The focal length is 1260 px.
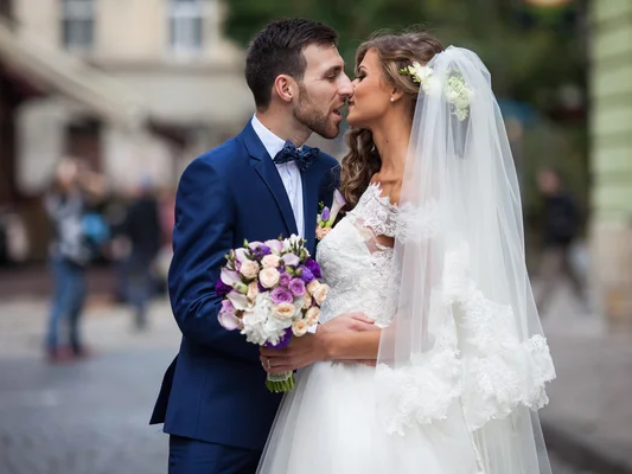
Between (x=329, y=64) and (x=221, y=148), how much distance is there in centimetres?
42

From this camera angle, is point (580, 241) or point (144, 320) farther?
point (580, 241)

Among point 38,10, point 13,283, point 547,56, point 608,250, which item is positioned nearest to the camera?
point 608,250

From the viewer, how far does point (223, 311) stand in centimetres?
342

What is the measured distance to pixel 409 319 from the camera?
366cm

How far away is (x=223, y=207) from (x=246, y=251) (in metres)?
0.29

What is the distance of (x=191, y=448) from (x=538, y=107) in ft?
86.2

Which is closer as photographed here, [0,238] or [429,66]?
[429,66]

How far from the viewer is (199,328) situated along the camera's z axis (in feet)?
11.7

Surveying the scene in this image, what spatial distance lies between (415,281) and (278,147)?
2.02 ft

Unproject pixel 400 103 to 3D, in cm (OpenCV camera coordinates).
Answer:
(26, -41, 385)

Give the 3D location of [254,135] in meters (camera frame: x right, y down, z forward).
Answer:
(-0.19, -0.31, 3.87)

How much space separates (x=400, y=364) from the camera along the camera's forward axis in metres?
3.66

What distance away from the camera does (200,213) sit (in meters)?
3.66

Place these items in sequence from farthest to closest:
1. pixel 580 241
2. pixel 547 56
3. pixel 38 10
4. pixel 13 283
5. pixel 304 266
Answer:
1. pixel 38 10
2. pixel 580 241
3. pixel 547 56
4. pixel 13 283
5. pixel 304 266

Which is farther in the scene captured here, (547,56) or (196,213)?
(547,56)

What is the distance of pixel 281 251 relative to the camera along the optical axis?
11.2ft

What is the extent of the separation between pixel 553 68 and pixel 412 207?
23.6 metres

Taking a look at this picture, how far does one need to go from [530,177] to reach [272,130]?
27.7 m

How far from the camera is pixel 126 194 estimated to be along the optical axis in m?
27.0

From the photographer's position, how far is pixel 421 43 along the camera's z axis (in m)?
3.88

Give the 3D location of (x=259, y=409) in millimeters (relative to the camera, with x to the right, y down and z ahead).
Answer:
(-170, 515, 3759)

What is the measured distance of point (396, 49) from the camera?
3.84 meters
